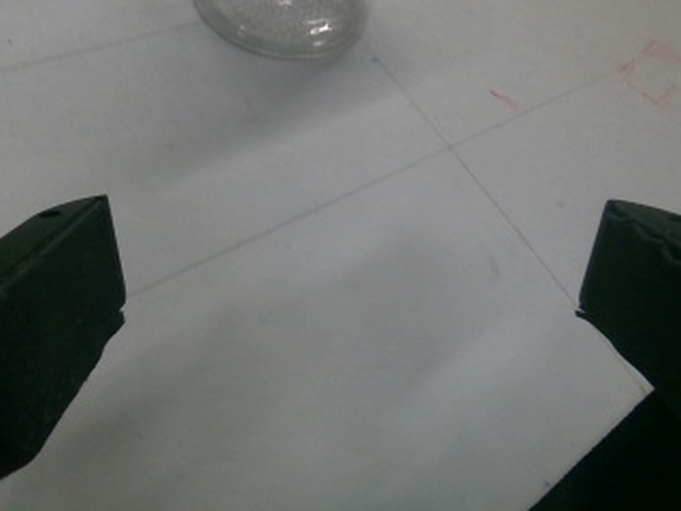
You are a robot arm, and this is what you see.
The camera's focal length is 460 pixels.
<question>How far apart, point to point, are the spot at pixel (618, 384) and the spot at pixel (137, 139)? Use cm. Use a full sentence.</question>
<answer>Measured in 3D, the distance from the spot at pixel (618, 384) to the spot at pixel (137, 139) is 17.5 cm.</answer>
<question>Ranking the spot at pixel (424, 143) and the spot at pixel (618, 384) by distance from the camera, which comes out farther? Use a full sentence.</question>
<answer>Out of the spot at pixel (424, 143) and the spot at pixel (618, 384), the one further from the camera is the spot at pixel (424, 143).</answer>
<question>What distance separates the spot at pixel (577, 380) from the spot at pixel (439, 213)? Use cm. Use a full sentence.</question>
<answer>The distance separating the spot at pixel (577, 380) and the spot at pixel (439, 213) is roughly 6.9 cm.</answer>
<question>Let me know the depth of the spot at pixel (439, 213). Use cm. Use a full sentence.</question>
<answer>The range from the camera to the spot at pixel (439, 213) is 16.4 cm.</answer>
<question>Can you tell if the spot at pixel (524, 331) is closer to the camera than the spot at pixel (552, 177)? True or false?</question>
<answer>true</answer>
